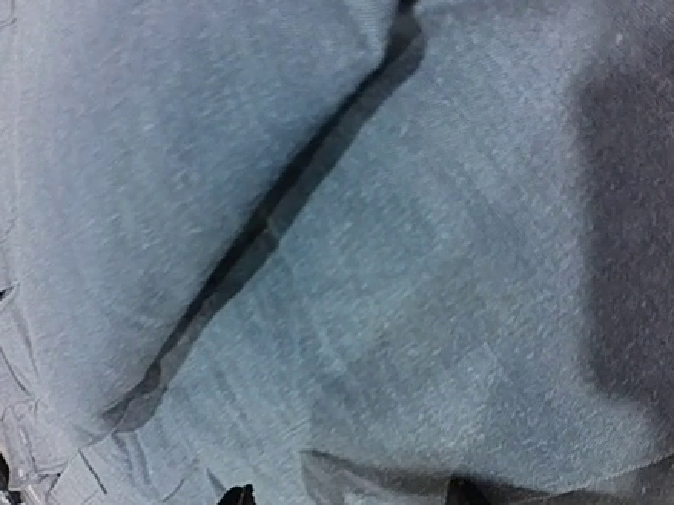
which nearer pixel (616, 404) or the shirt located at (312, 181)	Pixel (616, 404)
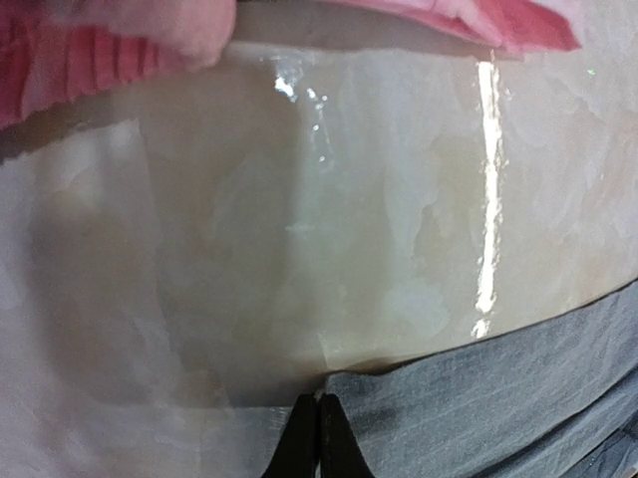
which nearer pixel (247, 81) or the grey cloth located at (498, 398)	Pixel (247, 81)
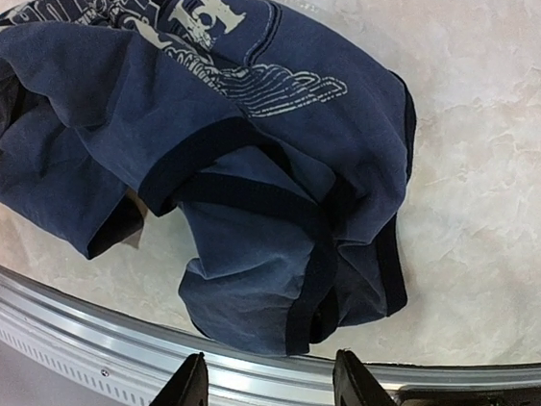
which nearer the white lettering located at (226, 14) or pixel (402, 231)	The white lettering located at (226, 14)
